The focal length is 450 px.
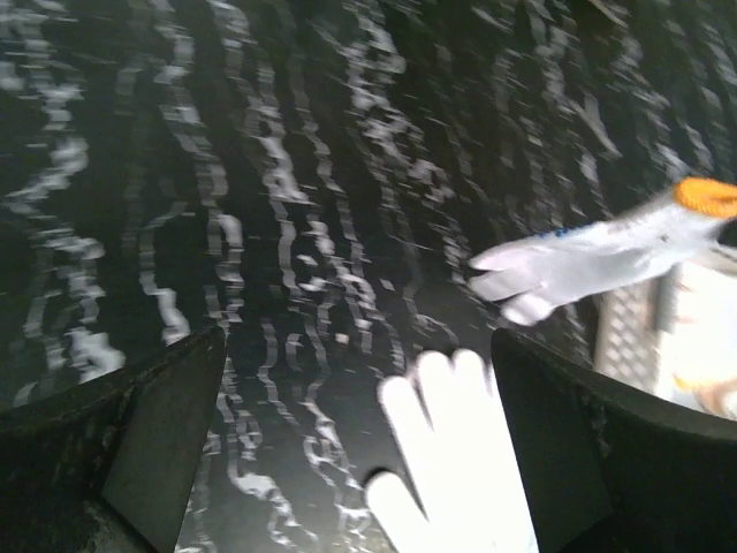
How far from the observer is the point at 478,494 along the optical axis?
0.359 m

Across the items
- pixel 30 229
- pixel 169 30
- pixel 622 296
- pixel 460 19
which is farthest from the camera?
pixel 460 19

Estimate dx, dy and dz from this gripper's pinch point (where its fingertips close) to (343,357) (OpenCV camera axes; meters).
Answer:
(-0.012, 0.042, 0.206)

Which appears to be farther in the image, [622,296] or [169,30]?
[622,296]

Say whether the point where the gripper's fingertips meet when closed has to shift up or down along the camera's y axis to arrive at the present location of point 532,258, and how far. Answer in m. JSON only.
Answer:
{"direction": "up", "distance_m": 0.032}

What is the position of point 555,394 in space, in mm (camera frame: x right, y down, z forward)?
(44, 25, 100)

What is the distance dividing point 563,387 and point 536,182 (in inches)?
15.52

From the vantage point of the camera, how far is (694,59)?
56.3 centimetres

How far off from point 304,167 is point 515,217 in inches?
8.06

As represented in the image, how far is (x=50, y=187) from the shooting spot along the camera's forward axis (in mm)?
320

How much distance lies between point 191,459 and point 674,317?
37.5cm

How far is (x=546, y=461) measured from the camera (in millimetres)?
105

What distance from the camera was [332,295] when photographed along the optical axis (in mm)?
363

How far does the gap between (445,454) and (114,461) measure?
314 mm

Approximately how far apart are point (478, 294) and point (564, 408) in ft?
1.025

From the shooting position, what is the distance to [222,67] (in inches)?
14.88

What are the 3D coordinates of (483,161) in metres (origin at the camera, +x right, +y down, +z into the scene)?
(0.119, -0.114, 0.434)

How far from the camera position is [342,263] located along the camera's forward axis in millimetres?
371

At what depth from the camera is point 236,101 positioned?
37.5 cm

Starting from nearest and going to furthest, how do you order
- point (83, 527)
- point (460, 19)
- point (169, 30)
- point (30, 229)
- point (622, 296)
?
point (83, 527) < point (30, 229) < point (169, 30) < point (622, 296) < point (460, 19)

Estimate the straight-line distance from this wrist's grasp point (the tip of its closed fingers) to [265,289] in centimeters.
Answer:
21.2

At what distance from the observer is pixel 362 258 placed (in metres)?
0.377

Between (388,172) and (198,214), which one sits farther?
(388,172)

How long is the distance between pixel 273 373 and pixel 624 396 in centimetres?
28.0

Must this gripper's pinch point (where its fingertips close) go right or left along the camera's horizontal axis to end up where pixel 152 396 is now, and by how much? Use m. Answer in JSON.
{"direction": "left", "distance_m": 0.045}

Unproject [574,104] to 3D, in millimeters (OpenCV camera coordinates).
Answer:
(233, -191, 486)

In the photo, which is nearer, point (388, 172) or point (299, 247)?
point (299, 247)
